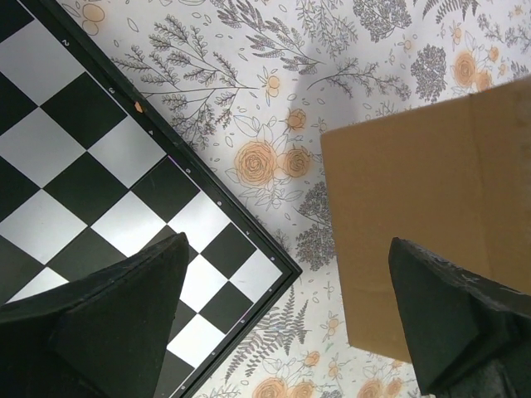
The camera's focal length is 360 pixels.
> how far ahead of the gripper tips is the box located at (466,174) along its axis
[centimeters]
~6.5 centimeters
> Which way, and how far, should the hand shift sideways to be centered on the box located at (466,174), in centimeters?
right by 10.4 centimeters
